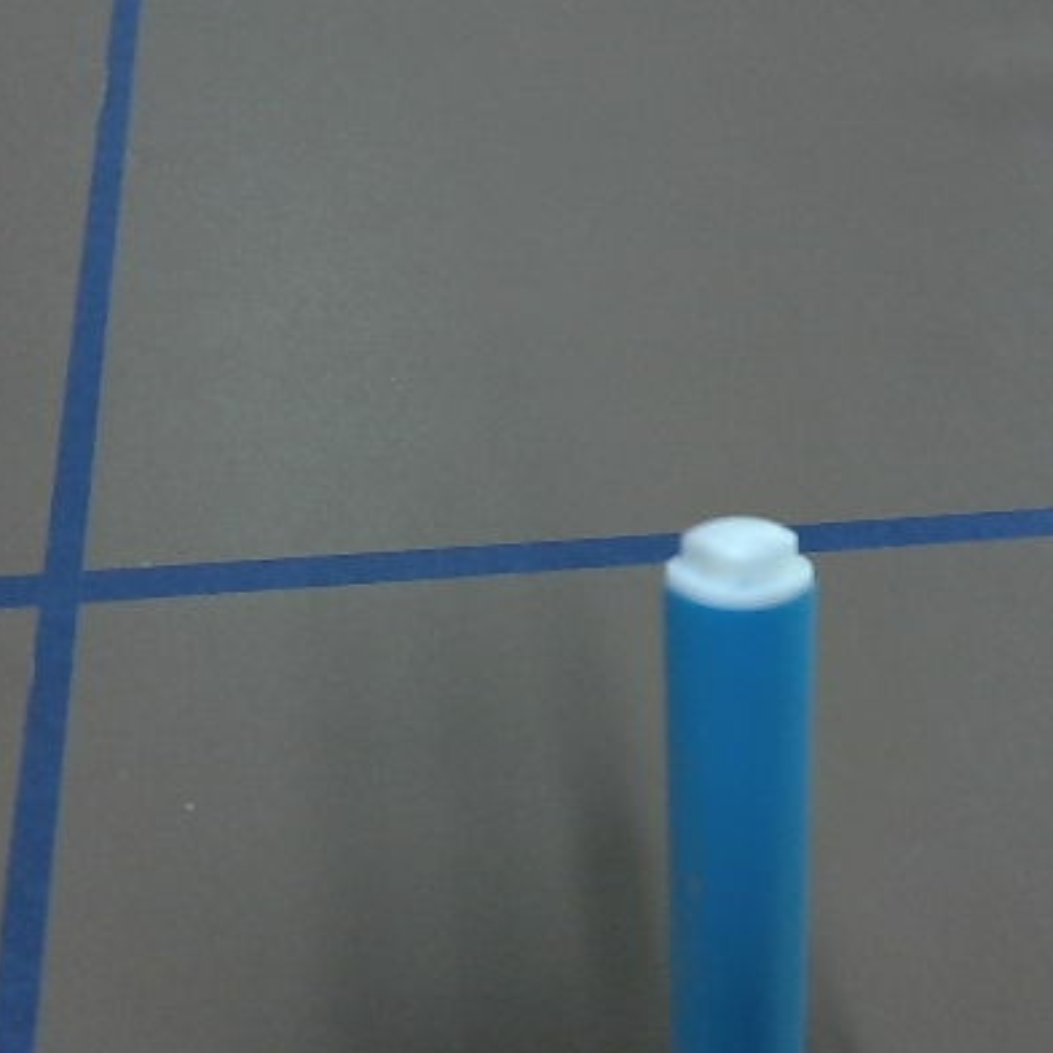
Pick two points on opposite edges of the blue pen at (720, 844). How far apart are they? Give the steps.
True span ~ 1.9 cm
Opposite edges: (671, 844), (805, 844)
Span in the image = 805 - 671 = 134 px
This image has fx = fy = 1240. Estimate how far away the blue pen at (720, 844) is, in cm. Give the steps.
Depth = focal length * true span / span in the image = 1240 * 1.9 / 134 = 17.6 cm
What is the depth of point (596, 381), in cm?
39.7
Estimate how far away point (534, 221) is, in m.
0.43
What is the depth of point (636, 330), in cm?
41.1
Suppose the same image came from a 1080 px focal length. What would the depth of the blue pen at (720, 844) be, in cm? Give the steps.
Depth = focal length * true span / span in the image = 1080 * 1.9 / 134 = 15.3 cm
